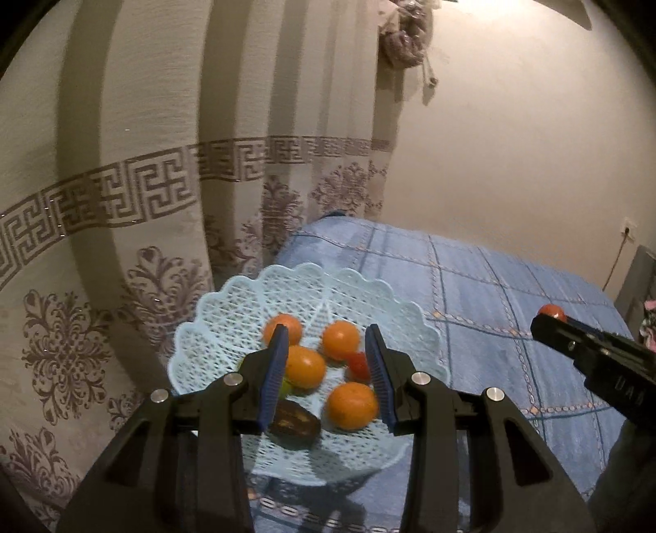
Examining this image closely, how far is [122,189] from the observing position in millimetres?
131

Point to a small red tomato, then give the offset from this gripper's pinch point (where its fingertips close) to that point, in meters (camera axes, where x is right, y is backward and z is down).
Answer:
[358,365], offset (0.028, -0.075, 0.048)

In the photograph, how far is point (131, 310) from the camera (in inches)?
7.42

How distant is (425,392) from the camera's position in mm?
70

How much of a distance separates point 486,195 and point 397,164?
0.442m

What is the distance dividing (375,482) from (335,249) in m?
0.343

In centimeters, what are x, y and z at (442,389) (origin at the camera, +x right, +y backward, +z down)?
(3.9, -7.1, 4.0)

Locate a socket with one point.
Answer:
[629,235]

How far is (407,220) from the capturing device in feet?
3.763

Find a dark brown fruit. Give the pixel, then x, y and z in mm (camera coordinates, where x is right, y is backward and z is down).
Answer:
[293,422], at (-21, -147, 103)

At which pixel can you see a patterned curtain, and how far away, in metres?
(123, 205), 0.137 metres

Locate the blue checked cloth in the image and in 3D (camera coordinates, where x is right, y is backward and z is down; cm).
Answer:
[513,295], at (32.7, -35.0, 4.5)

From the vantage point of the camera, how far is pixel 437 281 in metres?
0.362

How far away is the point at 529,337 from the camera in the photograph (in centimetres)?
26.8

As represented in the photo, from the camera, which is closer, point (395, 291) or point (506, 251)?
point (395, 291)

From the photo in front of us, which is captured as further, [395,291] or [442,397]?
[395,291]

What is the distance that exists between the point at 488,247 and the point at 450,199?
0.307 m

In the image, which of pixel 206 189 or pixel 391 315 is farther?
pixel 206 189

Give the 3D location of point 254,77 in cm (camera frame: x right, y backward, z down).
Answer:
(-7.7, -21.0, -21.1)

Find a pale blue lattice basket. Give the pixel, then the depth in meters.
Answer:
(230, 312), 0.234 meters

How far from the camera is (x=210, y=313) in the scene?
21.6 centimetres

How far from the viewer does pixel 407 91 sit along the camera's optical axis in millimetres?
873

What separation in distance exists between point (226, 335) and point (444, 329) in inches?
9.76
